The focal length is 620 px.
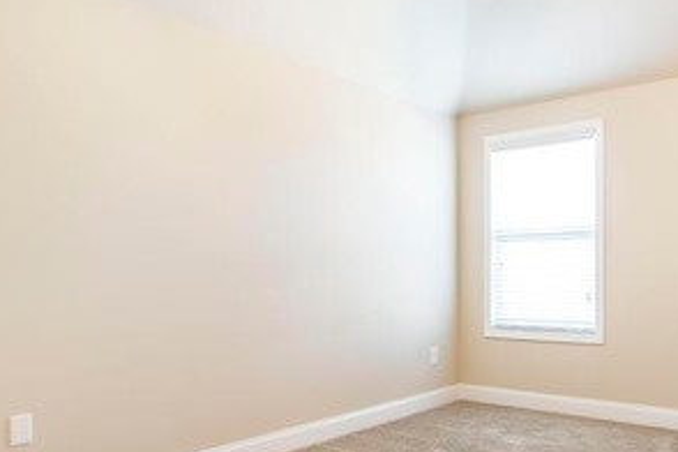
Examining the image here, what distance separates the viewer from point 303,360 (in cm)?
370

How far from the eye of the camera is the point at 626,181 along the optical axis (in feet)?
12.7

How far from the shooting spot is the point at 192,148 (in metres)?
3.32

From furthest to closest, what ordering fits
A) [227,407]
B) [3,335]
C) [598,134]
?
[598,134], [227,407], [3,335]

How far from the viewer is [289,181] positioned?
3.70m

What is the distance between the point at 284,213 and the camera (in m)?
3.66

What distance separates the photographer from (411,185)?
4450 mm

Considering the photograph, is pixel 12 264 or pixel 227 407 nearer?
pixel 12 264

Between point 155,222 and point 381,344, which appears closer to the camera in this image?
point 155,222

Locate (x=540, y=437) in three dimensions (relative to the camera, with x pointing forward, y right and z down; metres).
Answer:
(3.54, 1.22, 1.28)

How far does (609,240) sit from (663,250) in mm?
366

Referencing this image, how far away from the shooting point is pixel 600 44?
3.70 meters

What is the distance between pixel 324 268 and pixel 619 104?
2.23 meters

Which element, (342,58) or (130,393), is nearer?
(130,393)

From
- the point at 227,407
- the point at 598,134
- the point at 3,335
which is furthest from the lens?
the point at 598,134

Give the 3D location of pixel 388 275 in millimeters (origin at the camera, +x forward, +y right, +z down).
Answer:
(4231, 360, 342)

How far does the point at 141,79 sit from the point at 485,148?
2510 millimetres

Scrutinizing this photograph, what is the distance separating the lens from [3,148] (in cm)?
277

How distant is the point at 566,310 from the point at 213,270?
7.86 ft

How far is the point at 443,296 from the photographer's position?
4.64 meters

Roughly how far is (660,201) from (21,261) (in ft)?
11.2

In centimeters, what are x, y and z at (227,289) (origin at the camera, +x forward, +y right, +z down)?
(340, -54, 34)

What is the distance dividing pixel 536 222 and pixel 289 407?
216cm
